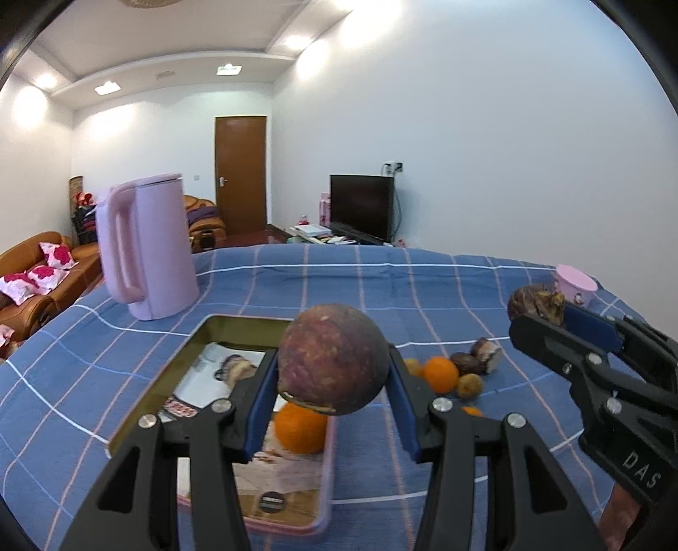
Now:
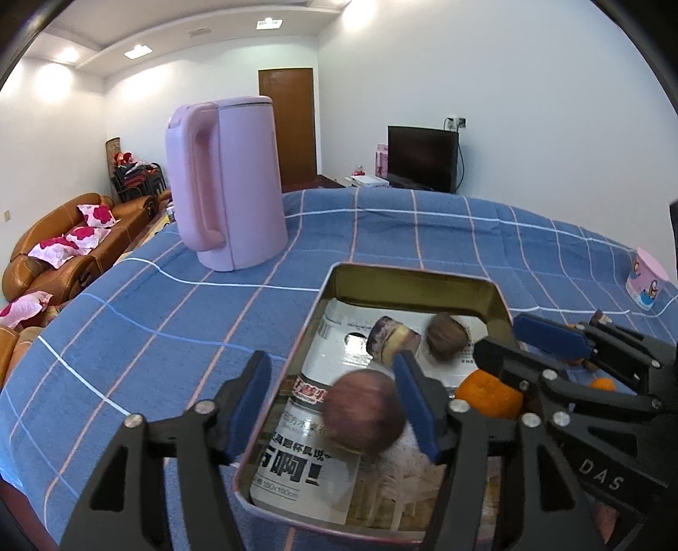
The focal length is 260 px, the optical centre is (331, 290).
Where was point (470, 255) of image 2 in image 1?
[353, 300]
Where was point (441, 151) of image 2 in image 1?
[378, 197]
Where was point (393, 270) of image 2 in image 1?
[251, 319]
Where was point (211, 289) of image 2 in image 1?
[133, 334]
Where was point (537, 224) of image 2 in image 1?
[433, 262]
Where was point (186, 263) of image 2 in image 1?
[118, 312]
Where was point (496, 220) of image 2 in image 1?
[386, 264]
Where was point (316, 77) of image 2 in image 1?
[269, 125]
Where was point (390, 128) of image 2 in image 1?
[332, 177]
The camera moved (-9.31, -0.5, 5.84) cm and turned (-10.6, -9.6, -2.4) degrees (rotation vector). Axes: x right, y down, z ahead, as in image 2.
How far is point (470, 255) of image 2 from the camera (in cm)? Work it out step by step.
In image 1: (353, 300)
Lens distortion: too large to triangulate
Estimated depth ≈ 32.5 cm
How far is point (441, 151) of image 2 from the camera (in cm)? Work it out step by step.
In image 1: (378, 197)
Lens distortion: too large to triangulate
Estimated depth ≈ 136.3 cm
